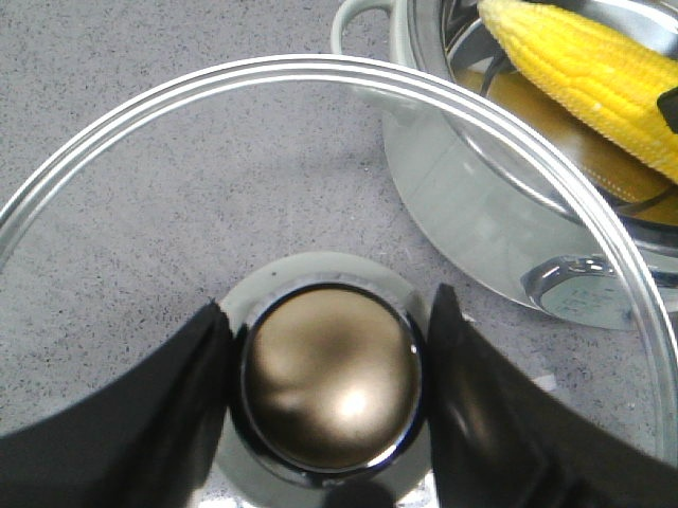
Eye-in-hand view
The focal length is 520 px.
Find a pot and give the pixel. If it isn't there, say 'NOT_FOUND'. (466, 222)
